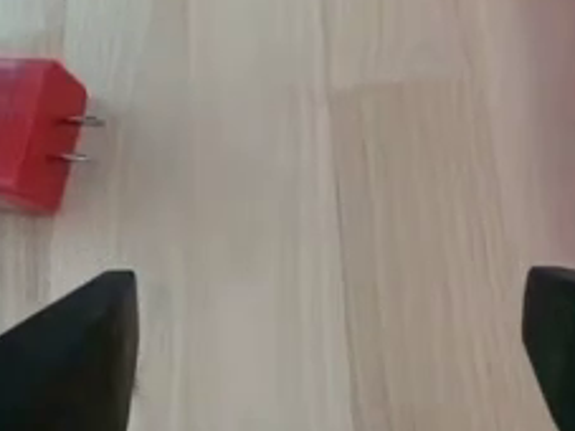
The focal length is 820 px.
How far away does the spot at pixel (x=105, y=333) sit from the point where this was shot? -> 9.2 cm.
Tell me how far into the scene the spot at pixel (x=181, y=290) sits, measured from the camera. -> 25.0 cm.
33 cm — is the spot at pixel (x=201, y=363) closer than that to the camera? Answer yes or no. -> Yes.
What is the Euclidean distance between the spot at pixel (x=105, y=333) and the spot at pixel (x=528, y=64)? -> 18.8 cm.
Can you tell how far the spot at pixel (x=62, y=69) is from the camera? -> 26.4 cm.
How far from the camera would you say the spot at pixel (x=132, y=234) is? -> 26.0 cm.
Along the viewing direction, how far away is the spot at pixel (x=548, y=178)? -> 23.3 cm.
At what distance from the camera does the spot at pixel (x=528, y=64) appear? -> 24.5 cm.
